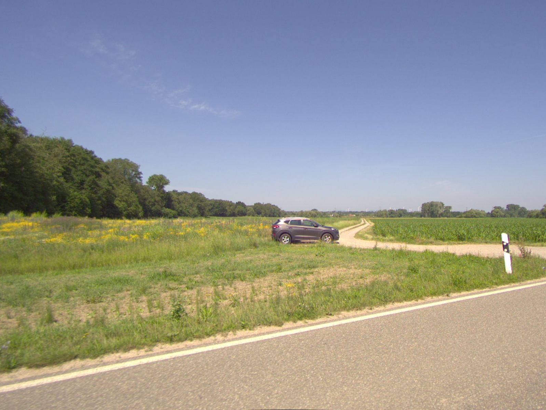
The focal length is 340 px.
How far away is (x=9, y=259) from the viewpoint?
42.5 ft

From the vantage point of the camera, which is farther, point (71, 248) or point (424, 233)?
point (424, 233)

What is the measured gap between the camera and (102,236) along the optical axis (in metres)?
18.5

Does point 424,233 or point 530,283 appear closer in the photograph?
point 530,283

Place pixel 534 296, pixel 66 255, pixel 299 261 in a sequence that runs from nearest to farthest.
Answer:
1. pixel 534 296
2. pixel 299 261
3. pixel 66 255

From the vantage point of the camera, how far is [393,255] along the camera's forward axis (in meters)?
13.7

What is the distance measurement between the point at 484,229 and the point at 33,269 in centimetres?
3299

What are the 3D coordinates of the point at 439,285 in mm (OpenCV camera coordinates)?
(3264, 1507, 6420)

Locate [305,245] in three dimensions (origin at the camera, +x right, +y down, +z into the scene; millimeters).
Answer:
(1819, 2142, 18584)

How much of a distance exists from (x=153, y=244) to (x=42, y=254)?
4.47m

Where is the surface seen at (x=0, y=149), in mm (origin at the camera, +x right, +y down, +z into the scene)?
(-54593, -10797, 70384)

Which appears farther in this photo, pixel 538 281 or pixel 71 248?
pixel 71 248

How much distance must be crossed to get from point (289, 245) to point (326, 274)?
811 centimetres

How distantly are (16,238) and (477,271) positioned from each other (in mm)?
19863

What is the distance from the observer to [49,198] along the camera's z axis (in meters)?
76.4

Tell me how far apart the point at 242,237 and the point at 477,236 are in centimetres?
1739

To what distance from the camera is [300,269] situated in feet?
37.3

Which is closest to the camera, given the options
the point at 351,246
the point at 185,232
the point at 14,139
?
the point at 351,246

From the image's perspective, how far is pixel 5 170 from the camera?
62805 millimetres

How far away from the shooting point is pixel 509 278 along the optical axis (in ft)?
23.7

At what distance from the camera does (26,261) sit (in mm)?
13026

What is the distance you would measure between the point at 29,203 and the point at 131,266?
75537 mm

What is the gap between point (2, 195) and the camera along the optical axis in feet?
225
